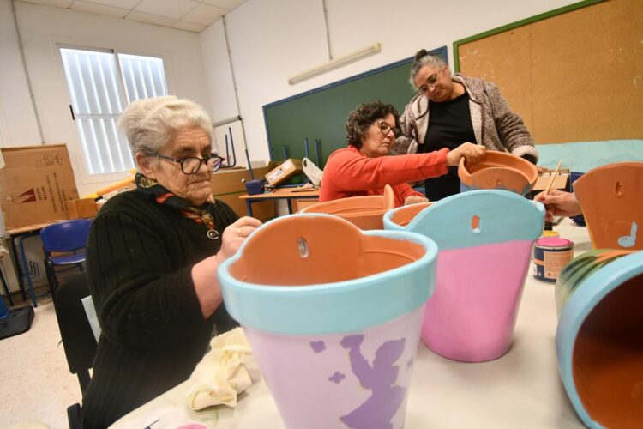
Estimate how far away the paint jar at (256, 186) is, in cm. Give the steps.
Opposite edges: (245, 187), (264, 187)
Real size ~ 23.2 cm
Apparent size = 264 - 245 = 19 px
Focal length ~ 340 px
Depth = focal length * real size / apparent size = 340 * 23.2 / 19 = 415.2 cm
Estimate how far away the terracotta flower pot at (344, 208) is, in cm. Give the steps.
Opposite edges: (300, 211), (392, 189)
Real size ~ 20.9 cm
Apparent size = sqrt((392 - 300)**2 + (211 - 189)**2) = 95 px
Depth = focal length * real size / apparent size = 340 * 20.9 / 95 = 74.8 cm
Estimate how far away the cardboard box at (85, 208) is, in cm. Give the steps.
Opposite edges: (67, 208), (98, 208)
Real size ~ 33.1 cm
Apparent size = 98 - 67 = 31 px
Depth = focal length * real size / apparent size = 340 * 33.1 / 31 = 363.0 cm
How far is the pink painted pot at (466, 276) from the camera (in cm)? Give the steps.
Opposite edges: (468, 191), (468, 362)
Real size ~ 21.9 cm
Apparent size = 362 - 191 = 171 px
Depth = focal length * real size / apparent size = 340 * 21.9 / 171 = 43.5 cm
